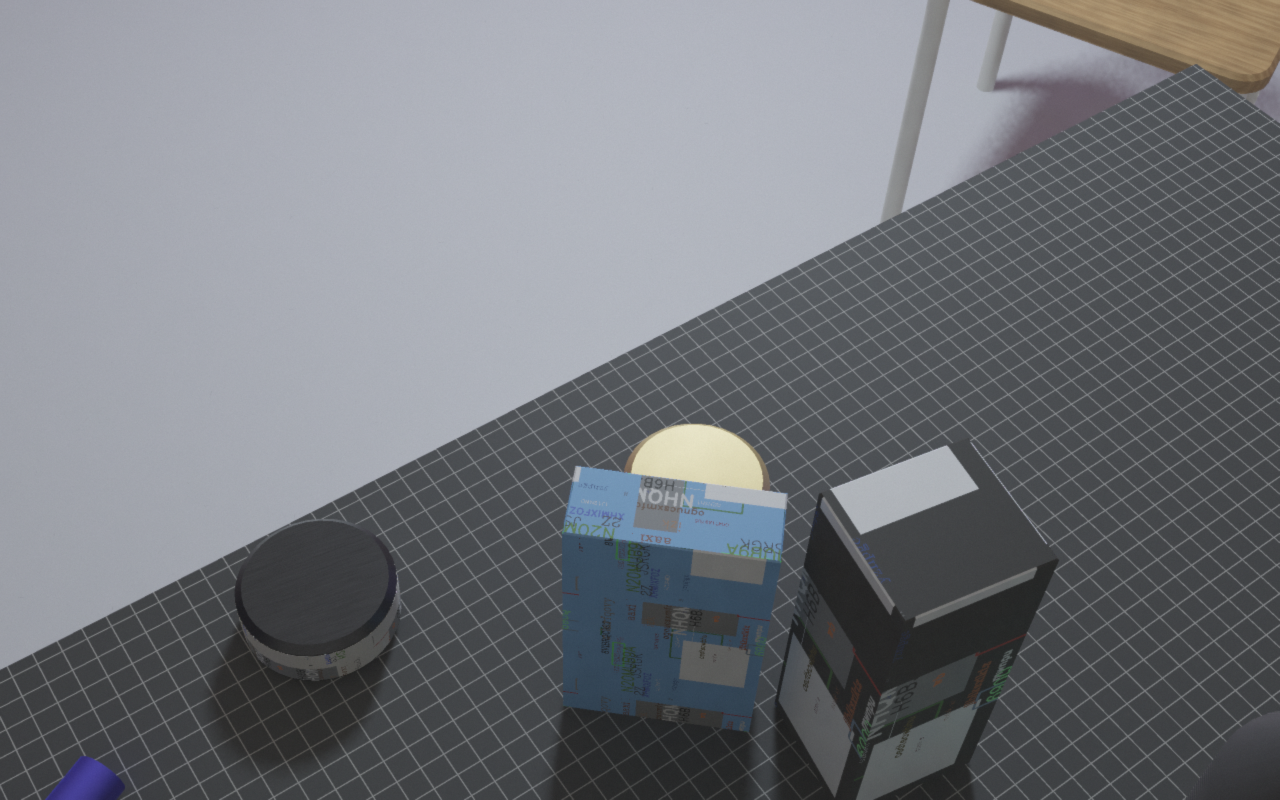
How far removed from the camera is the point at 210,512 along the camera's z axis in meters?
1.929

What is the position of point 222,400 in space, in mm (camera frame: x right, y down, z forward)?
(-550, 1, 2041)

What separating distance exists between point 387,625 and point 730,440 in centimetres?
20.6

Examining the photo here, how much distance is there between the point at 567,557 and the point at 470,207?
163.6 cm

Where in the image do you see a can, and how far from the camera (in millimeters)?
[318,599], 810 millimeters

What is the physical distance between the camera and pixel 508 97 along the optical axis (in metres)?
2.444

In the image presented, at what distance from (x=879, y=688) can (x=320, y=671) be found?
0.301 m

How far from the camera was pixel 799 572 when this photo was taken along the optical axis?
0.873m

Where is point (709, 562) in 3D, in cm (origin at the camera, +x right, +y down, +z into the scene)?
(3.1, 7.2, 69.1)

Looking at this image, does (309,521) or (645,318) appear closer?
(309,521)

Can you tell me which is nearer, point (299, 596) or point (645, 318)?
point (299, 596)

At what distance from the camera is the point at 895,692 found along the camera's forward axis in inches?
26.90

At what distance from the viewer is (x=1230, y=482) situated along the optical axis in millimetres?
923

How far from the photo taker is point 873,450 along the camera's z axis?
3.048 ft

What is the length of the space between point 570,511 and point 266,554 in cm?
21.5

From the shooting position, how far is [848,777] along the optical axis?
0.750m

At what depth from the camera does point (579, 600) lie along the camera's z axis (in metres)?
0.731

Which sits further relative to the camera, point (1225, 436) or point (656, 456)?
point (1225, 436)
